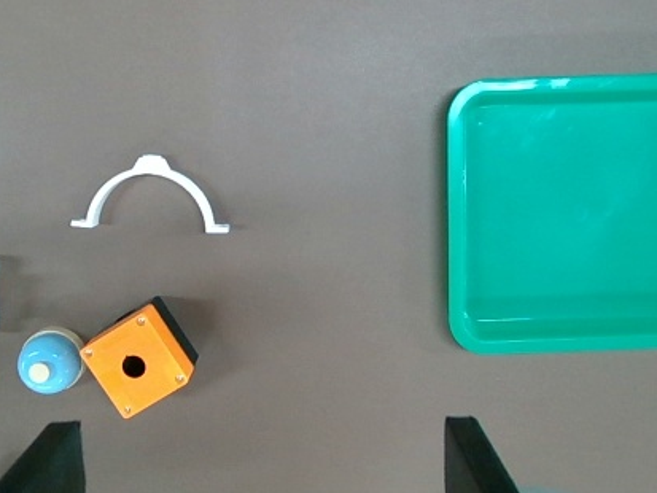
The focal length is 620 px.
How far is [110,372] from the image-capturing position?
1.852ft

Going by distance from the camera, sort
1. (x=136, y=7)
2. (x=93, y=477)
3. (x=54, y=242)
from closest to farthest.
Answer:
1. (x=136, y=7)
2. (x=54, y=242)
3. (x=93, y=477)

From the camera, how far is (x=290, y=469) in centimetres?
65.9

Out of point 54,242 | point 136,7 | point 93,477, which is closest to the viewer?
point 136,7

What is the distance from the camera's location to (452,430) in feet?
0.463

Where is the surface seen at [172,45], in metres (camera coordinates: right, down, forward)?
(-0.150, -0.193, 0.573)

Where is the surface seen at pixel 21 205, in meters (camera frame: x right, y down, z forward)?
(-0.305, -0.040, 0.596)

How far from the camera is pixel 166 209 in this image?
1.975ft

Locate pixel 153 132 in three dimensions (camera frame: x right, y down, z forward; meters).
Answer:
(-0.171, -0.111, 0.587)

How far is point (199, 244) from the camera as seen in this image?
610mm

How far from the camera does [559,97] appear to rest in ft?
1.918

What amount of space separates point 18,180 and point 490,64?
475mm

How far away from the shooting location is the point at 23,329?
620mm

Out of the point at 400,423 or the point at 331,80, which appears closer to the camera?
the point at 331,80

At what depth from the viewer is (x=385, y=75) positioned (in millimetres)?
586

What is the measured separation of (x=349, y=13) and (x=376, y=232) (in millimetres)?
214

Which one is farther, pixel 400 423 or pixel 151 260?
pixel 400 423

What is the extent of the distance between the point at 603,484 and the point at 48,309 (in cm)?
60.6

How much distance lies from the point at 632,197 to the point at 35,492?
616mm

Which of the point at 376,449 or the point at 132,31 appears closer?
the point at 132,31

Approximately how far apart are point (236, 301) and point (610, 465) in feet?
1.405

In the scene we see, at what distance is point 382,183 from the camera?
0.606m

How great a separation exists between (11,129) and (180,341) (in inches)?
10.41
